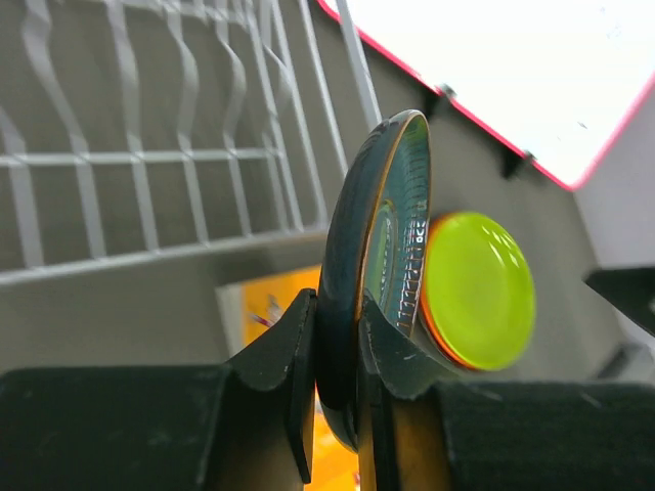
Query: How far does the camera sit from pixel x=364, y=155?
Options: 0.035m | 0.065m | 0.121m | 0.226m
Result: 0.121m
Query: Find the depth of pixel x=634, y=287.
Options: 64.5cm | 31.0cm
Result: 31.0cm
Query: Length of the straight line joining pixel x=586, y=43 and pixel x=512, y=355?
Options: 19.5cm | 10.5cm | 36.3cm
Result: 36.3cm
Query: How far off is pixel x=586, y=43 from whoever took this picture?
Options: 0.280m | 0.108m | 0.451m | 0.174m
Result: 0.451m
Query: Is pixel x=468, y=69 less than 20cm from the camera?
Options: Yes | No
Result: No
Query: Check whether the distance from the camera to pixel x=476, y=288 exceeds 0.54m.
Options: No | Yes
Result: No
